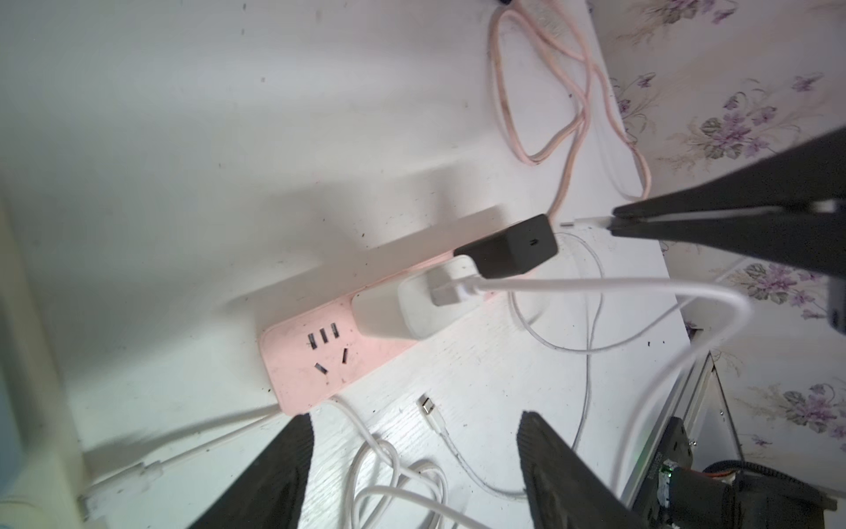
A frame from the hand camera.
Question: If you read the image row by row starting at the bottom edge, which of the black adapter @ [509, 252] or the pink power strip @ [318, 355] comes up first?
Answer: the pink power strip

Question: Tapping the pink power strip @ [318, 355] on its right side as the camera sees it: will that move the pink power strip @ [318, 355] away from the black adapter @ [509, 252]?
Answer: yes

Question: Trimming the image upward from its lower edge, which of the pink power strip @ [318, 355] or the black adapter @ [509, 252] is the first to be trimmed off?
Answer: the pink power strip

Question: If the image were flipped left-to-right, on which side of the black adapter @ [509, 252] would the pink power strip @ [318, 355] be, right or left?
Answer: right

